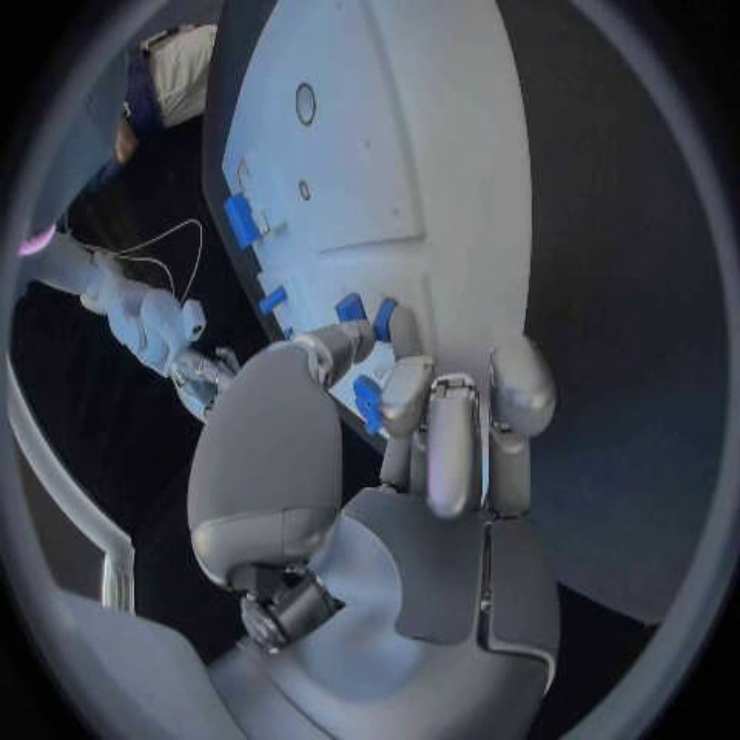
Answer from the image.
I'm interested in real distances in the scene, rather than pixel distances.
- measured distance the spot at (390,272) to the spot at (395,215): 3 centimetres
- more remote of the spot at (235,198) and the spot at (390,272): the spot at (235,198)
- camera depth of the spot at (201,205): 39 centimetres
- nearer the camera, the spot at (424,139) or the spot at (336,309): the spot at (424,139)
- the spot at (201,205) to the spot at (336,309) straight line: 60 centimetres
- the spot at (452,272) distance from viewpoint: 10 centimetres
